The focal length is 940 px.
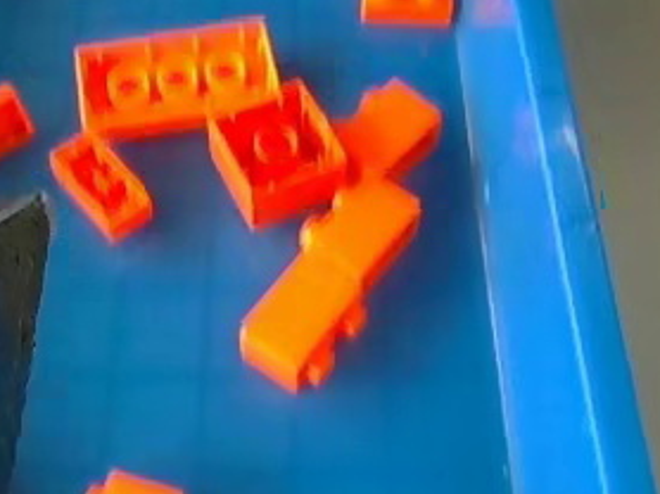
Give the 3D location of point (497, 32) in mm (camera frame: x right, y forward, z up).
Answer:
(46, 260, 60)

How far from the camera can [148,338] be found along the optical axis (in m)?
0.248

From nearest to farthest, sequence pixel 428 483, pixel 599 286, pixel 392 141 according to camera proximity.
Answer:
pixel 599 286, pixel 428 483, pixel 392 141

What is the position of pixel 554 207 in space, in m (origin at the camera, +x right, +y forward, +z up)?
(0.050, 0.213, 0.009)

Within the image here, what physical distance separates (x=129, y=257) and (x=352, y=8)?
115 millimetres

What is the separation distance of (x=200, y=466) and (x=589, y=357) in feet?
0.316

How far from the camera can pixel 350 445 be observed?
237 mm

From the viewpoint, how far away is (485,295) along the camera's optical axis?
26.0 cm

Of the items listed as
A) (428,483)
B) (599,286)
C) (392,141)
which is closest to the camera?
(599,286)

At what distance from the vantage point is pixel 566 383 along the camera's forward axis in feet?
0.672

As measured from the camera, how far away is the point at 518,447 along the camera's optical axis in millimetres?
237

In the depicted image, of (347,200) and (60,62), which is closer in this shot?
(347,200)

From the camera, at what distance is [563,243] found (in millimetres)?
208

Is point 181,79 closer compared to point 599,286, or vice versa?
point 599,286

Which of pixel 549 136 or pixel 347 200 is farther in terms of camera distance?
pixel 347 200

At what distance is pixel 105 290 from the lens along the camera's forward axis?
255 mm

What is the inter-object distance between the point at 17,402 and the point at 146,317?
16.3 cm

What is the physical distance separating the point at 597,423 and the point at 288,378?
79 millimetres

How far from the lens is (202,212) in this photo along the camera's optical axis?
0.881 ft

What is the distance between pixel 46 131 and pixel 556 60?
15.1 cm

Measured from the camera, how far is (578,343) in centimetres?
19.8

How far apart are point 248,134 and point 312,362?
0.226 ft

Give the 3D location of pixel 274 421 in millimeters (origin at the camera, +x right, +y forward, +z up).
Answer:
(-14, 238, -43)
